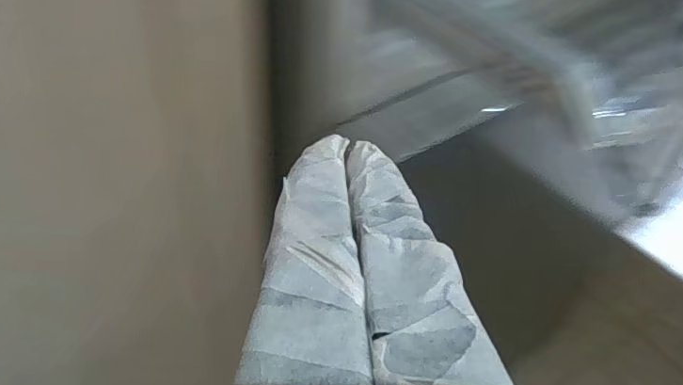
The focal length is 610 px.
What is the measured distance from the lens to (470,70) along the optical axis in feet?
1.510

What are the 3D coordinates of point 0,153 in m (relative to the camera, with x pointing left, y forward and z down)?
(0.235, 0.403, -0.027)

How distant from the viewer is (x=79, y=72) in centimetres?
40.5

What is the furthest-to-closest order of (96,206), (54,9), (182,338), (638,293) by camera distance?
(638,293) → (182,338) → (96,206) → (54,9)

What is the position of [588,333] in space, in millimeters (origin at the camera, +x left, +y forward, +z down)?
(-493, 1269, 283)

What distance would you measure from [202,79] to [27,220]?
0.173 metres

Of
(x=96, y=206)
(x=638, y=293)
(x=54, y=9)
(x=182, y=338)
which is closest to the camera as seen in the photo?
(x=54, y=9)

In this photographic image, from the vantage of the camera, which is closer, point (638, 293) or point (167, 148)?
point (167, 148)

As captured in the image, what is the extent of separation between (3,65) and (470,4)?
32.5 cm

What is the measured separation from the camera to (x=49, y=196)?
448 millimetres

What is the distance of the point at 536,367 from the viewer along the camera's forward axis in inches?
46.64

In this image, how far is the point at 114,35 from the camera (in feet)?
1.324

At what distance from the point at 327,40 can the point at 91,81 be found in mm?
189

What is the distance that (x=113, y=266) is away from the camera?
0.529 m

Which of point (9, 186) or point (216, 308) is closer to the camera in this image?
point (9, 186)

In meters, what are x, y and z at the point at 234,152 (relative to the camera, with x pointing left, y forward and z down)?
(0.096, 0.544, -0.037)

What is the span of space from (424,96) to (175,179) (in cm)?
23.8

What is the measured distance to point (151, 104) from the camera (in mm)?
458

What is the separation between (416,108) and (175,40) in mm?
228

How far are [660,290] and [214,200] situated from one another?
45.70 inches

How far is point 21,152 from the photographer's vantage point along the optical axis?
0.413m

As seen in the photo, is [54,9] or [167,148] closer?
[54,9]

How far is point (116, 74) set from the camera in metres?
0.424
